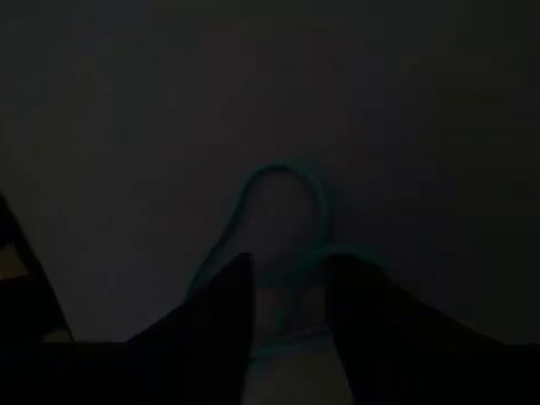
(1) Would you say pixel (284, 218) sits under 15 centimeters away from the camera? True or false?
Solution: true
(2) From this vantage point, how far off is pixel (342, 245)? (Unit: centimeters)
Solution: 8.9 centimeters
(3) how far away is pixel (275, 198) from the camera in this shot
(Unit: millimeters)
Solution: 94 millimeters
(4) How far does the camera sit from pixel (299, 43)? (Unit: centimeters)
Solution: 8.4 centimeters
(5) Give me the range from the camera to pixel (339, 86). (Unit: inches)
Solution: 3.2 inches
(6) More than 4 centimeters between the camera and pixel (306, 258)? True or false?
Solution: true
